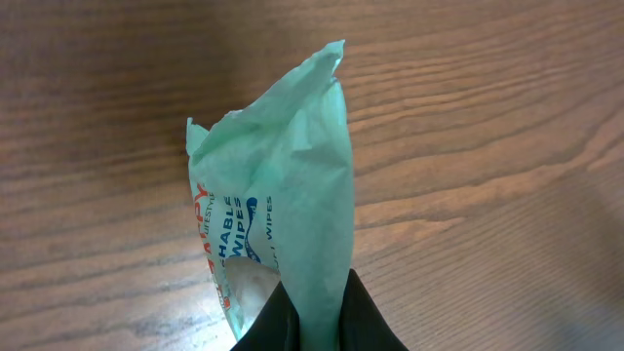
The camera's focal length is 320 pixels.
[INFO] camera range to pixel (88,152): 14.4 centimeters.
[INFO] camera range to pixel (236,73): 16.6 centimeters.
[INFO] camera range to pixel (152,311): 15.4 centimeters.
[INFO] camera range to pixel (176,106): 15.6 centimeters.
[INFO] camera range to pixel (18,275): 13.5 centimeters.
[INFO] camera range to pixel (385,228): 19.8 centimeters.
